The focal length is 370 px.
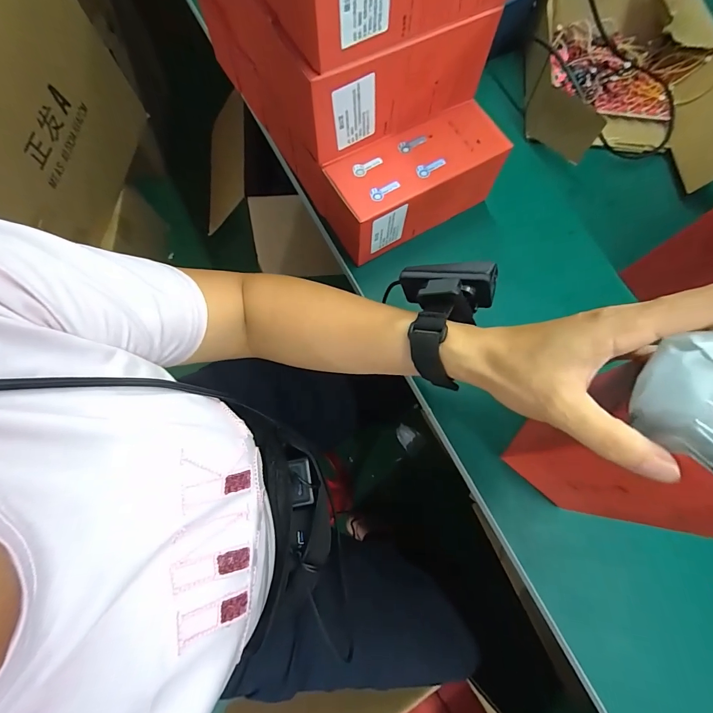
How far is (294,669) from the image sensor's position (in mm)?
463

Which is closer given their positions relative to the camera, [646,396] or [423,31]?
[646,396]

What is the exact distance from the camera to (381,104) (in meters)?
0.339

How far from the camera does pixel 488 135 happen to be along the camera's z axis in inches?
14.84

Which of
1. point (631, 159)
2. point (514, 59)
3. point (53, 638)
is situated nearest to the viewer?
point (53, 638)

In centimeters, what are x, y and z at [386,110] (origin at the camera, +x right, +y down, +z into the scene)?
(2.8, -23.1, 34.6)

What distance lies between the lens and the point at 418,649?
50.7cm

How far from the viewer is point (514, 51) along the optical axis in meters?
0.517

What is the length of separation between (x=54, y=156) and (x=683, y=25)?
961 millimetres

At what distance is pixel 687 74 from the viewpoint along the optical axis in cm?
46.6

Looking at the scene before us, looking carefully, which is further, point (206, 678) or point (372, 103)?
point (372, 103)

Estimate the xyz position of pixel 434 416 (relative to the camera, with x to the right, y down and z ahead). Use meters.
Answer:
(0.084, 0.064, 0.395)

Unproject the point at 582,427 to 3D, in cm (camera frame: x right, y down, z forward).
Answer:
(11.4, 3.6, 18.7)

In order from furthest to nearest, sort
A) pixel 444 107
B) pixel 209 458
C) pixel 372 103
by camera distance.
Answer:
pixel 444 107, pixel 372 103, pixel 209 458

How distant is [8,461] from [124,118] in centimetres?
90.0

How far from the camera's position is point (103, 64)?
74.0 cm

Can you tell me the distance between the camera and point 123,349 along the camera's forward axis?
0.768ft

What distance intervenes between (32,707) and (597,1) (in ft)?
2.616

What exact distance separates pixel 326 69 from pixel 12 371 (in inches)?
11.39

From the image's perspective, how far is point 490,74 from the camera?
512 millimetres

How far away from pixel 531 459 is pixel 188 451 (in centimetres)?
26.8

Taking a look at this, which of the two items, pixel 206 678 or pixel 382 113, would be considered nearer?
pixel 206 678

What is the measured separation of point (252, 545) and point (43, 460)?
0.449 feet
